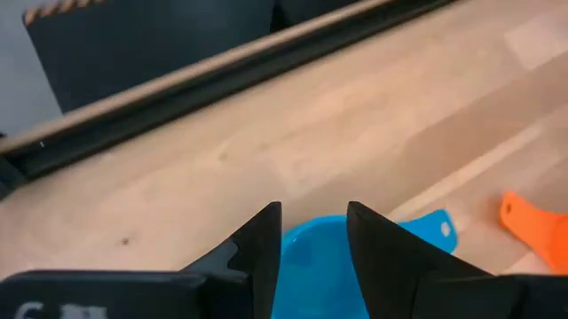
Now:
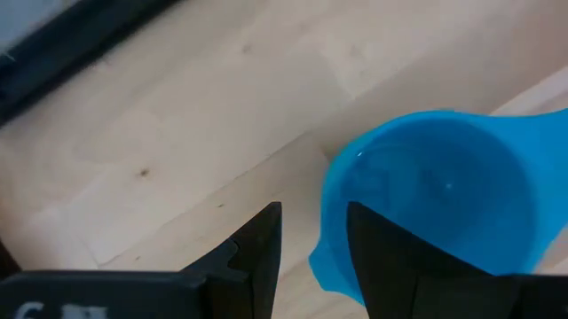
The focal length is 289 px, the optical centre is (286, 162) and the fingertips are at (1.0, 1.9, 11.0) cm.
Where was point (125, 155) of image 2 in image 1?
[112, 226]
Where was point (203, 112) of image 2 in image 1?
[182, 198]
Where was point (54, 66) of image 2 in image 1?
[72, 153]
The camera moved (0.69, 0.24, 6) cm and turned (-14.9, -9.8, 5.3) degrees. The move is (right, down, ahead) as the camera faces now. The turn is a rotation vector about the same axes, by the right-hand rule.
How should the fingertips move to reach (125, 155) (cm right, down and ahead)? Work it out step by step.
Same point in image 1: (112, 226)
Lens distortion: small
Corrected for the turn = (112, 226) rotated by (14.9, 9.8, -5.3) degrees = (180, 160)
Shift in x = 180 - 125 = 55 px
Pixels from centre = 180 - 286 = -106 px
Depth = (focal length * move right - pixels from centre * move ahead) / shift = (289 * 0.69 - (-106) * 6) / 55 = (199.41 - (-636)) / 55 = 835.41 / 55 = 15.2 cm
Right of the camera = (x - centre x) * depth / focal length = (125 - 286) * 15.2 / 289 = -8.5 cm
Down from the camera = (y - centre y) * depth / focal length = (155 - 162) * 15.2 / 289 = -0.4 cm
From the fingertips = (right, down, depth) - fingertips = (-8.5, -0.4, 15.2) - (1.0, 1.9, 11.0) = (-9.5, -2.3, 4.2) cm
Between the fingers? no
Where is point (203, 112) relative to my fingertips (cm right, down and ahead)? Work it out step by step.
Same point in image 1: (182, 198)
Lens distortion: small
Corrected for the turn = (182, 198) rotated by (14.9, 9.8, -5.3) degrees = (236, 129)
Shift in x = 236 - 203 = 33 px
Pixels from centre = 236 - 286 = -50 px
Depth = (focal length * move right - pixels from centre * move ahead) / shift = (289 * 0.69 - (-50) * 6) / 33 = (199.41 - (-300)) / 33 = 499.41 / 33 = 15.1 cm
Right of the camera = (x - centre x) * depth / focal length = (203 - 286) * 15.1 / 289 = -4.3 cm
Down from the camera = (y - centre y) * depth / focal length = (112 - 162) * 15.1 / 289 = -2.6 cm
From the fingertips = (right, down, depth) - fingertips = (-4.3, -2.6, 15.1) - (1.0, 1.9, 11.0) = (-5.3, -4.5, 4.1) cm
Between the fingers? no
